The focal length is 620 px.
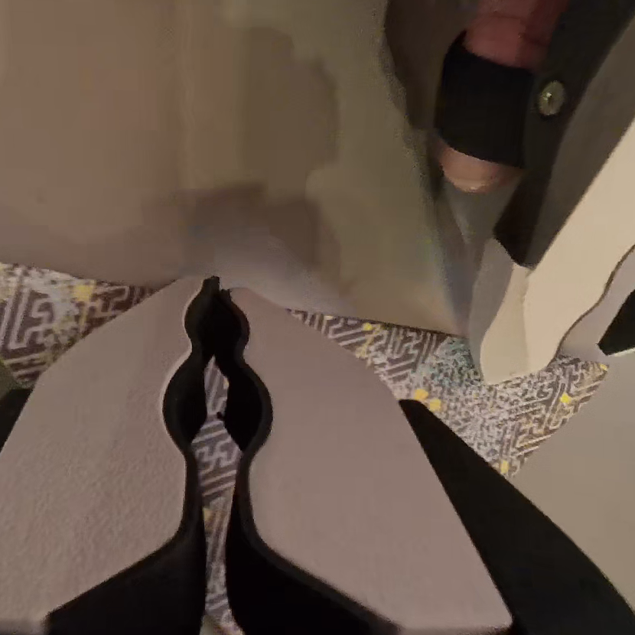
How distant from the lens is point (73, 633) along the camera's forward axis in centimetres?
5.9

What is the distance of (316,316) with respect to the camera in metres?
0.161

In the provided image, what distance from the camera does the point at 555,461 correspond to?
21.6 cm

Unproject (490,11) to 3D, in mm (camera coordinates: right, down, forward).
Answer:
(34, -64, 140)

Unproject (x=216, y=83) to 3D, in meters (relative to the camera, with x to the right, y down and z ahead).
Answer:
(-0.026, -0.057, 0.150)

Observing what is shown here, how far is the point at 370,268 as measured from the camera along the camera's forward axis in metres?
0.175

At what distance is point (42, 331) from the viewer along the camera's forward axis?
0.113 metres

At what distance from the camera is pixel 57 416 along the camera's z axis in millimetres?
84

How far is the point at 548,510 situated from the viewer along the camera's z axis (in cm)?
21.2

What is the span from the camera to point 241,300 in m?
0.117

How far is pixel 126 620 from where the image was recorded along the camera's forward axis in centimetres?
6.4
